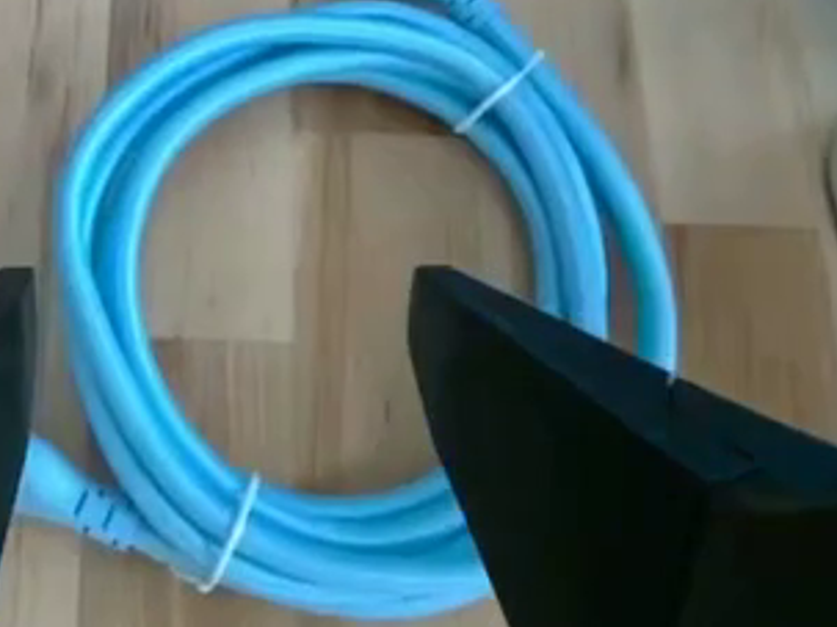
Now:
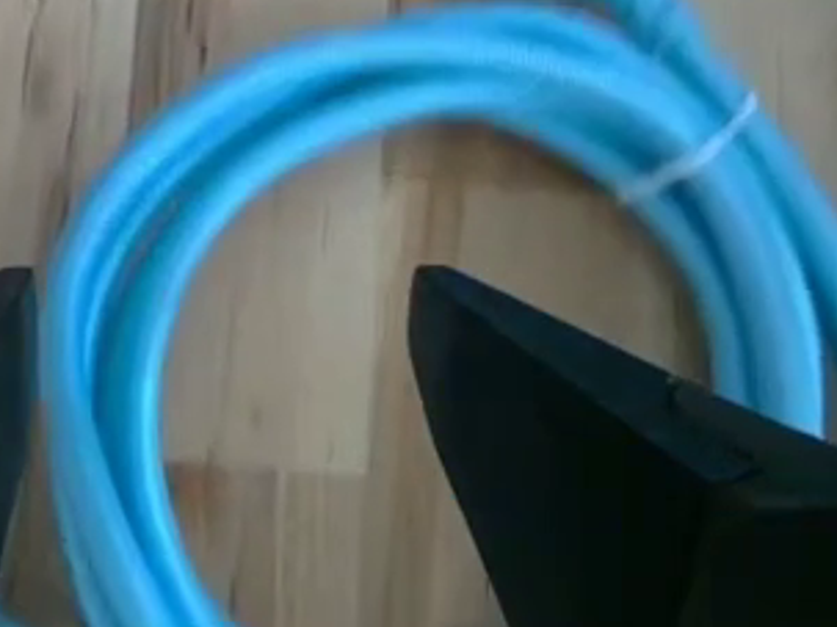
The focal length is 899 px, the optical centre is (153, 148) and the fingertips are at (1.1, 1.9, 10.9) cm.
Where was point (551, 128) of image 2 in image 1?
[405, 83]
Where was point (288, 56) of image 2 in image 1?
[216, 34]
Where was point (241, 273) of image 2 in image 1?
[191, 201]
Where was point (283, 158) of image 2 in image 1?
[216, 105]
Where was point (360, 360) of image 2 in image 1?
[284, 259]
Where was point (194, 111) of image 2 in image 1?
[152, 74]
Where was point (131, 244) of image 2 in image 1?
[110, 176]
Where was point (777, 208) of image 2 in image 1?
[565, 133]
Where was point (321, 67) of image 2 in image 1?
[239, 41]
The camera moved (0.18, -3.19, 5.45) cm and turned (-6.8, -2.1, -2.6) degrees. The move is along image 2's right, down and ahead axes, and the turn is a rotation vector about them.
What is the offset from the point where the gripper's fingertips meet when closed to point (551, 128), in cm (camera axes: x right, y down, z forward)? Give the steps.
Match in image 1: (405, 83)
Lens distortion: small
Corrected for the turn = (405, 83) rotated by (6.8, 2.1, 2.6) degrees = (450, -14)
Shift in y = -14 - 128 = -142 px
Pixels from centre = -14 - 148 = -162 px
Depth = (focal length * move down - pixels from centre * move ahead) / shift = (899 * (-3.19) - (-162) * 5.45) / (-142) = (-2867.81 - (-882.9)) / (-142) = -1984.91 / (-142) = 14.0 cm
Right of the camera = (x - centre x) * depth / focal length = (551 - 153) * 14.0 / 899 = 6.2 cm
Down from the camera = (y - centre y) * depth / focal length = (128 - 148) * 14.0 / 899 = -0.3 cm
Offset = (right, down, depth) - fingertips = (6.2, -0.3, 14.0) - (1.1, 1.9, 10.9) = (5.1, -2.2, 3.1) cm
Between the fingers? no
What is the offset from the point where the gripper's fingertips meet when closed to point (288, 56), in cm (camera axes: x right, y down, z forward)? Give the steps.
Match in image 1: (216, 34)
Lens distortion: small
Corrected for the turn = (216, 34) rotated by (6.8, 2.1, 2.6) degrees = (259, -73)
Shift in y = -73 - 56 = -129 px
Pixels from centre = -73 - 148 = -221 px
Depth = (focal length * move down - pixels from centre * move ahead) / shift = (899 * (-3.19) - (-221) * 5.45) / (-129) = (-2867.81 - (-1204.45)) / (-129) = -1663.36 / (-129) = 12.9 cm
Right of the camera = (x - centre x) * depth / focal length = (288 - 153) * 12.9 / 899 = 1.9 cm
Down from the camera = (y - centre y) * depth / focal length = (56 - 148) * 12.9 / 899 = -1.3 cm
Offset = (right, down, depth) - fingertips = (1.9, -1.3, 12.9) - (1.1, 1.9, 10.9) = (0.8, -3.2, 2.0) cm
Between the fingers? no
